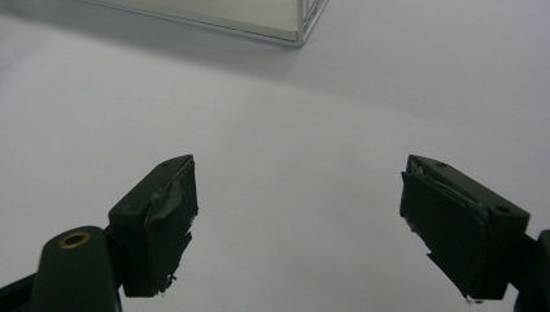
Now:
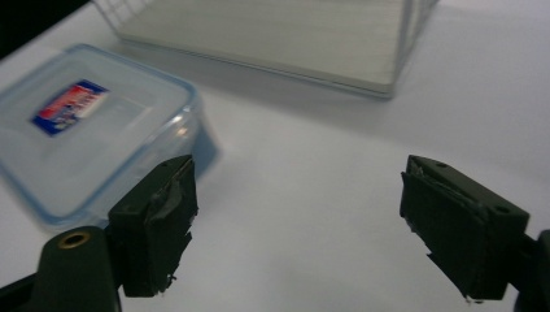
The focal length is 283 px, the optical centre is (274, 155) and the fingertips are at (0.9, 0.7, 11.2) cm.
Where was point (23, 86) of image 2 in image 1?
out of view
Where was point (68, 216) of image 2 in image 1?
out of view
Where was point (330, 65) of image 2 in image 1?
[240, 13]
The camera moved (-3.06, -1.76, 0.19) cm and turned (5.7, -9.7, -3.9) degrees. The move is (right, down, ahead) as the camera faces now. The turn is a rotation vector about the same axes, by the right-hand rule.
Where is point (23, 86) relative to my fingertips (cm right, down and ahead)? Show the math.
Same point in image 1: out of view, so can't triangulate
Estimated depth: about 23.7 cm
Right of the camera: about -21.2 cm
Down from the camera: about -5.9 cm
From the fingertips = (right, down, depth) - fingertips = (-21.2, -5.9, 23.7) - (0.9, 0.7, 11.2) = (-22.1, -6.6, 12.5) cm
Is that point where the fingertips would close? no
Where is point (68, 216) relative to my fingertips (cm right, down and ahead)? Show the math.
Same point in image 1: out of view, so can't triangulate
Estimated depth: about 15.3 cm
Right of the camera: about -11.3 cm
Down from the camera: about 3.3 cm
From the fingertips = (right, down, depth) - fingertips = (-11.3, 3.3, 15.3) - (0.9, 0.7, 11.2) = (-12.2, 2.6, 4.1) cm
Is that point where the fingertips would close? no
